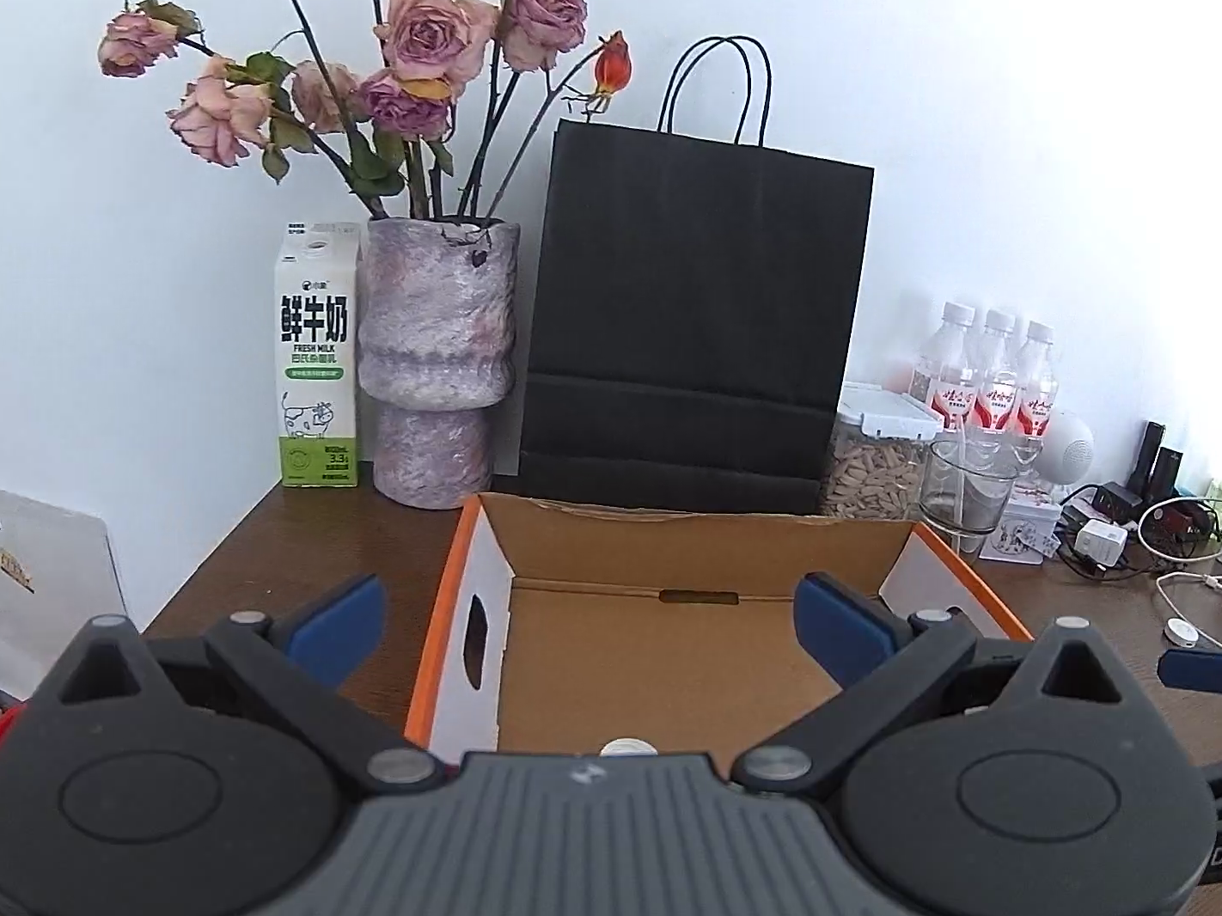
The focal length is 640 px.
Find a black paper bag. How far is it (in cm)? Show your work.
Location: (699, 269)
Opposite edges: (535, 298), (849, 335)
Span in pixels = √((849 − 535)² + (335 − 298)²) = 316 px
Real span ≈ 25.0 cm
Depth = focal length × real span / span in pixels = 640 × 25.0 / 316 = 50.6 cm
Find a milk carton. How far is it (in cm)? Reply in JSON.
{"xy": [317, 265], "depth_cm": 48.7}
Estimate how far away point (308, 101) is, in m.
0.434
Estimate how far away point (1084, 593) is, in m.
0.467
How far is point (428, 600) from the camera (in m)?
0.415
